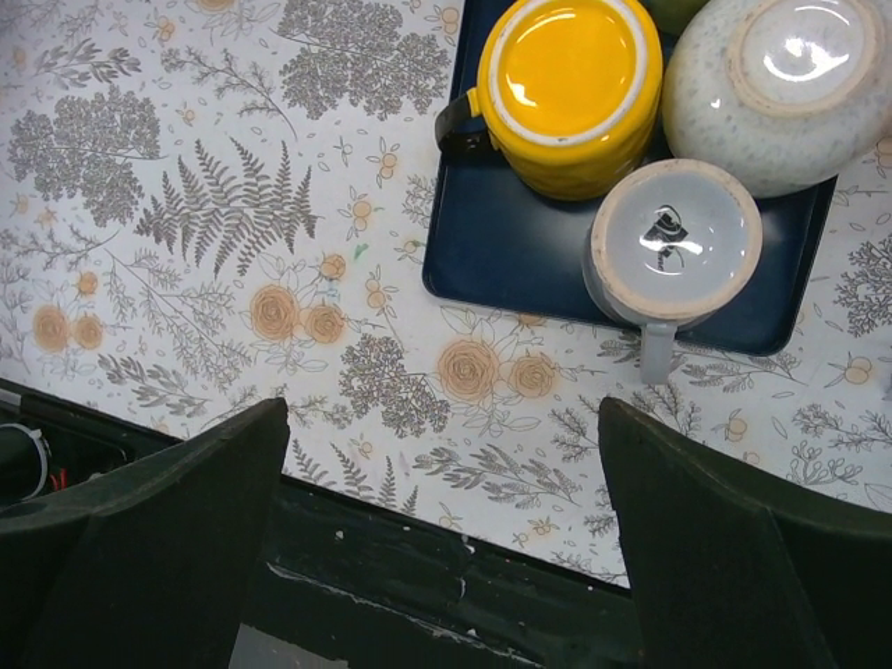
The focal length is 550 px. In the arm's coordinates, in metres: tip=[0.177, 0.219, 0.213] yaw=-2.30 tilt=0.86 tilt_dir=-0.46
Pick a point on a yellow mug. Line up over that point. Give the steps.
Yellow mug: pixel (565, 96)
Where the gripper would land: (541, 354)
Gap right in the picture ≈ 0.021 m
Gap up in the picture ≈ 0.122 m
Picture right, in the arm's axes = (cos(yaw), sin(yaw)) = (cos(-2.30), sin(-2.30)) = (-0.666, -0.746)
Picture up, in the arm's axes = (-sin(yaw), cos(yaw)) = (0.746, -0.666)
Move = gap right × picture right + gap up × picture up = 0.021 × (-0.666, -0.746) + 0.122 × (0.746, -0.666) = (0.077, -0.097) m
New position = tip + move = (0.177, 0.219) + (0.077, -0.097) = (0.254, 0.122) m
Distance to move = √(0.077² + (-0.097)²) = 0.124 m
Lined up already (within 0.02 m)? 0.124 ≥ 0.02, so no
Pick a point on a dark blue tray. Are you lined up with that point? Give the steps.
Dark blue tray: pixel (506, 244)
Where the gripper would land: (541, 354)
Gap right in the picture ≈ -0.022 m
Gap up in the picture ≈ 0.066 m
Picture right, in the arm's axes = (cos(yaw), sin(yaw)) = (cos(-2.30), sin(-2.30)) = (-0.666, -0.746)
Picture up, in the arm's axes = (-sin(yaw), cos(yaw)) = (0.746, -0.666)
Move = gap right × picture right + gap up × picture up = -0.022 × (-0.666, -0.746) + 0.066 × (0.746, -0.666) = (0.064, -0.028) m
New position = tip + move = (0.177, 0.219) + (0.064, -0.028) = (0.241, 0.191) m
Distance to move = √(0.064² + (-0.028)²) = 0.070 m
Lined up (within 0.02 m)? 0.070 ≥ 0.02, so no
